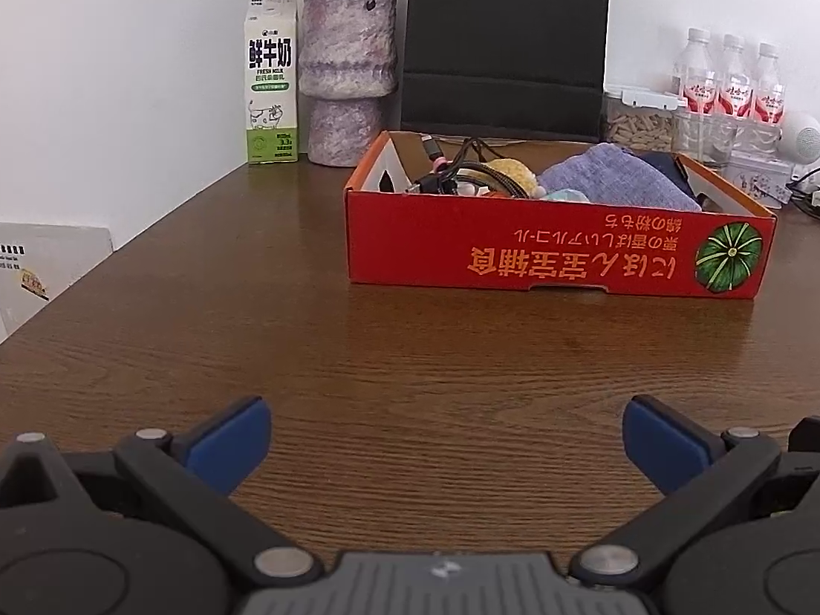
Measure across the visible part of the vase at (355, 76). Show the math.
Actual size ≈ 12.9 cm
Endpoints: (298, 76), (397, 76)
Size in pixels = 397 − 298 = 99 px
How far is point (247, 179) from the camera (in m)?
0.661
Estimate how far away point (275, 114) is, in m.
0.712
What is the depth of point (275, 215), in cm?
53.4
